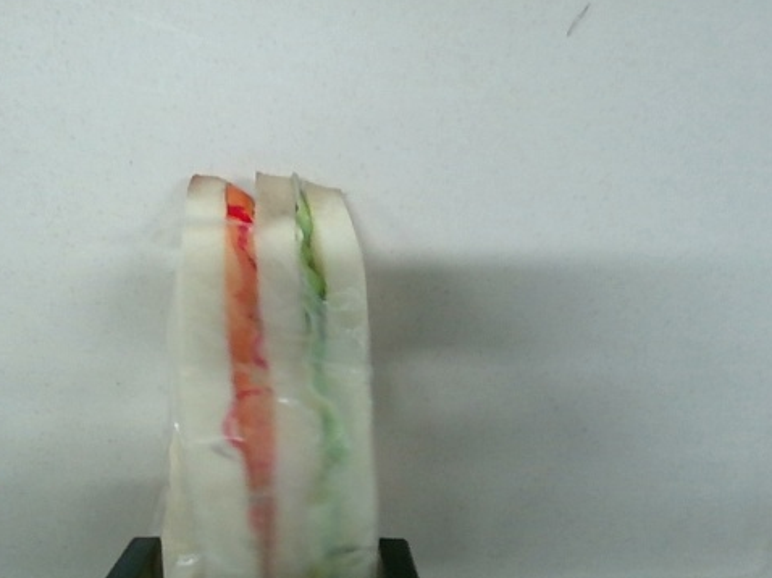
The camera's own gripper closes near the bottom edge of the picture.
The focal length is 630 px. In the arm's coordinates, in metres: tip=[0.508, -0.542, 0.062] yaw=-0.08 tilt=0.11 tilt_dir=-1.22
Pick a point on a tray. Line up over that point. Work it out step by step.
Tray: at (582, 162)
Where the gripper would land: (272, 565)
Gap right in the image ≈ 0.097 m
Gap up in the image ≈ 0.103 m
Image right, in the arm's axes = (cos(yaw), sin(yaw)) = (cos(-0.08), sin(-0.08)) = (0.997, -0.080)
Image up, in the arm's axes = (-sin(yaw), cos(yaw)) = (0.080, 0.997)
Move = gap right × image right + gap up × image up = 0.097 × (0.997, -0.080) + 0.103 × (0.080, 0.997) = (0.105, 0.095) m
New position = tip + move = (0.508, -0.542) + (0.105, 0.095) = (0.613, -0.447) m
Length of the move = √(0.105² + 0.095²) = 0.142 m
Already lined up (within 0.02 m)? 0.142 ≥ 0.02, so no
